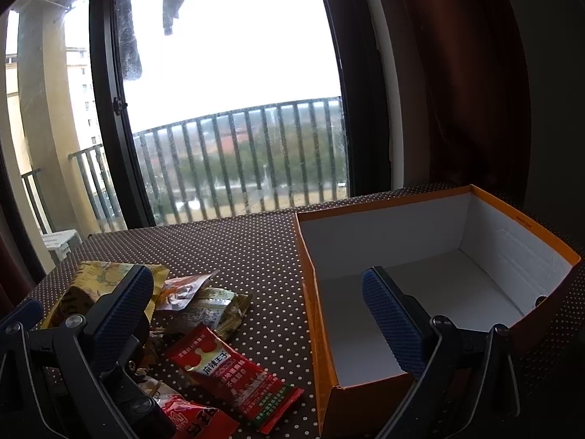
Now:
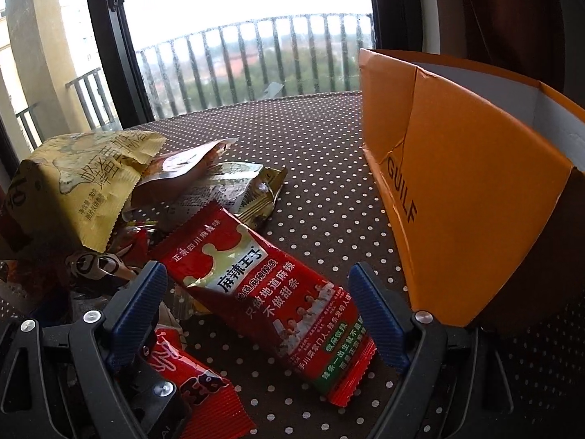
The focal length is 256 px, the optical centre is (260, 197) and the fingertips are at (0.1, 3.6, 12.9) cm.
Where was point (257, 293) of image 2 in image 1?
[223, 375]
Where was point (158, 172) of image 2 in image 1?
[166, 302]
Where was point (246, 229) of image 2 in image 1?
[220, 341]
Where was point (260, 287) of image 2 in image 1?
[225, 372]
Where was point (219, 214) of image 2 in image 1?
[205, 331]
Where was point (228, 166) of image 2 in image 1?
[212, 292]
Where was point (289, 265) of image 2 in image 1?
[242, 362]
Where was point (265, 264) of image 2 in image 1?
[229, 361]
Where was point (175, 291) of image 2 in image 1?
[179, 371]
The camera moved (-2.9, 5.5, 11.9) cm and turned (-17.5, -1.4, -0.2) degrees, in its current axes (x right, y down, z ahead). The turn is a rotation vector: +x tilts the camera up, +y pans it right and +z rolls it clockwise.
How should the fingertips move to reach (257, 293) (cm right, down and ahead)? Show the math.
Same point in image 1: (223, 375)
Lens distortion: too large to triangulate
Estimated depth ≈ 12.4 cm
Right of the camera ≈ -0.2 cm
Down from the camera ≈ 4.9 cm
Offset = (right, down, depth) - fingertips = (-0.2, 4.9, 12.4) - (0.1, 3.6, 12.9) = (-0.3, 1.3, -0.5) cm
Would closing now pinch that exact spot? maybe
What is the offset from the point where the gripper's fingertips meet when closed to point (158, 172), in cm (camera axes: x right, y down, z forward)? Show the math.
Same point in image 1: (166, 302)
Lens distortion: too large to triangulate
Estimated depth ≈ 18.2 cm
Right of the camera ≈ -7.7 cm
Down from the camera ≈ -1.9 cm
Offset = (right, down, depth) - fingertips = (-7.7, -1.9, 18.2) - (0.1, 3.6, 12.9) = (-7.8, -5.5, 5.3) cm
Would closing now pinch that exact spot? no
